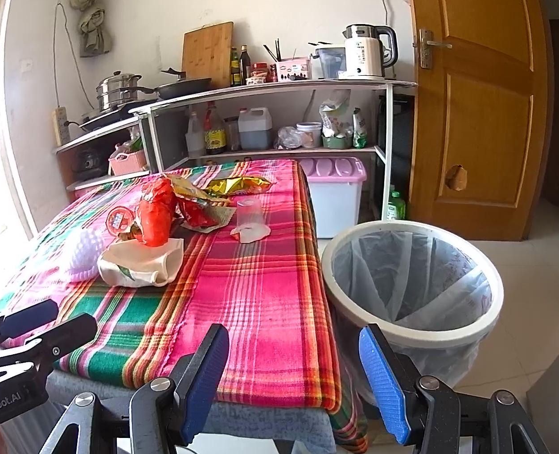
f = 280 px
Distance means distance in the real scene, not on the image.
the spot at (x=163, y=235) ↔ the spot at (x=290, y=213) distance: 168 millimeters
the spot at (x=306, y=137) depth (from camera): 1279 millimeters
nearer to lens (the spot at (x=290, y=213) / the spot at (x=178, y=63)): the spot at (x=290, y=213)
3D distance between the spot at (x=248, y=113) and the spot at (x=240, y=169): 844 millimeters
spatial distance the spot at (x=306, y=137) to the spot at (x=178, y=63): 915 millimeters
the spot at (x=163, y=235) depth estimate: 269 millimeters
